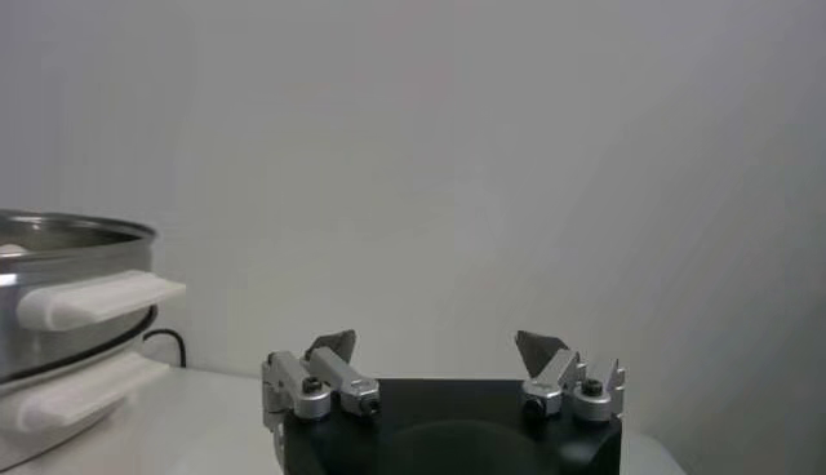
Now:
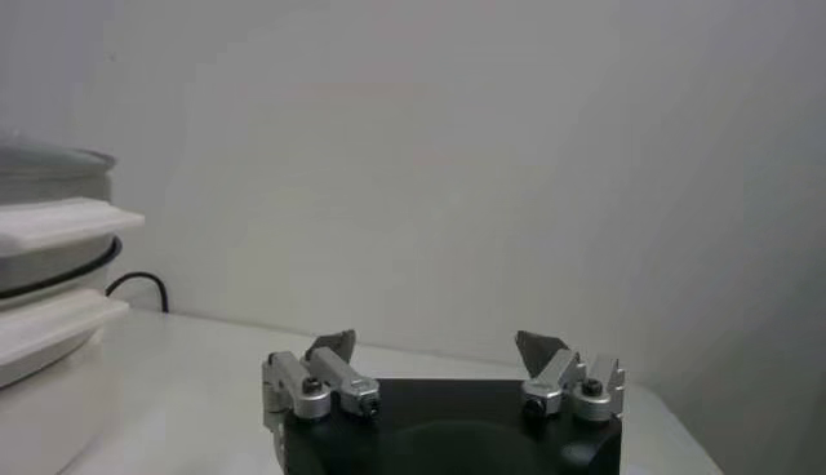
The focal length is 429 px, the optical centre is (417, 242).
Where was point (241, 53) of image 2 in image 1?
[263, 127]
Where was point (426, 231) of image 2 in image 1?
[433, 287]
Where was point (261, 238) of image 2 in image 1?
[277, 294]
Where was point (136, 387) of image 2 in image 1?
[159, 443]
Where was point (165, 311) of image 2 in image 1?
[184, 366]
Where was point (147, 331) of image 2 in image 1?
[167, 386]
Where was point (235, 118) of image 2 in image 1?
[256, 184]
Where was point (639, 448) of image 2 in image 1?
out of view
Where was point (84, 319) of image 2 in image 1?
[131, 381]
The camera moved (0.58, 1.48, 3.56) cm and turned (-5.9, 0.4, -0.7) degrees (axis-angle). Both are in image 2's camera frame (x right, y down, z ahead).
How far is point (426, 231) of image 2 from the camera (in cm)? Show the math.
Same point in image 1: (433, 287)
Lens distortion: small
Without the rotation = (433, 287) rotated by (5.9, -0.4, 0.7) degrees = (430, 243)
Disparity in y = 243 − 231 = 12 px
Pixels from centre = 243 − 242 = 1 px
Depth = (focal length × move down − pixels from centre × move ahead) ÷ disparity = (429 × 1.48 − 1 × 3.56) ÷ 12 = (634.92 − 3.56) ÷ 12 = 631.36 ÷ 12 = 52.6 cm
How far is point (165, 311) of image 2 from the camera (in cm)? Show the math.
Same point in image 1: (184, 366)
Lens distortion: small
Without the rotation = (184, 366) rotated by (5.9, -0.4, 0.7) degrees = (184, 317)
Disparity in x = 184 − 165 = 19 px
Pixels from centre = 184 − 417 = -233 px
Depth = (focal length × move right − pixels from centre × move ahead) ÷ disparity = (429 × 0.58 − (-233) × 3.56) ÷ 19 = (248.82 − (-829.48)) ÷ 19 = 1078.3 ÷ 19 = 56.8 cm
